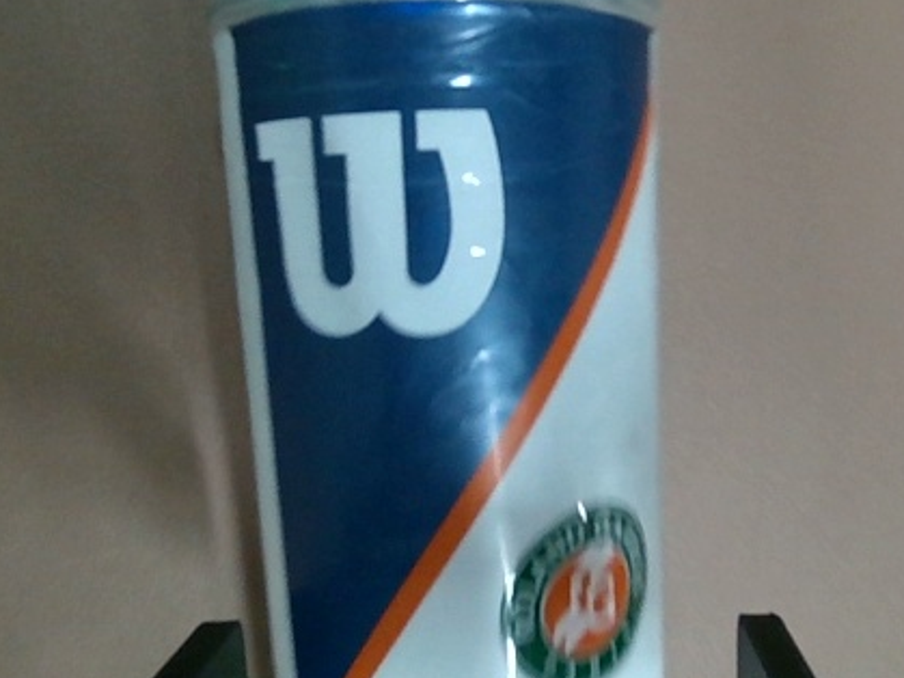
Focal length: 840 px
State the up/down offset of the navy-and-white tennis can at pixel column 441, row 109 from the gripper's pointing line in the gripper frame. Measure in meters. 0.095 m up
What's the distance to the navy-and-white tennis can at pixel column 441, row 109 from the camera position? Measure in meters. 0.114 m
